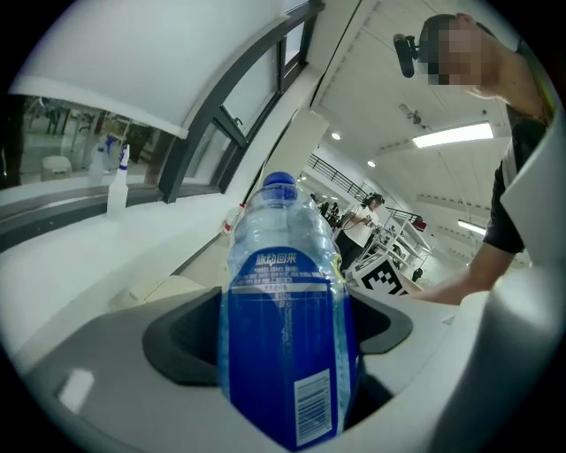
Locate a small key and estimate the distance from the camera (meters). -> This photo doesn't show any small key.
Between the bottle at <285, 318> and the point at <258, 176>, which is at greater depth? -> The point at <258, 176>.
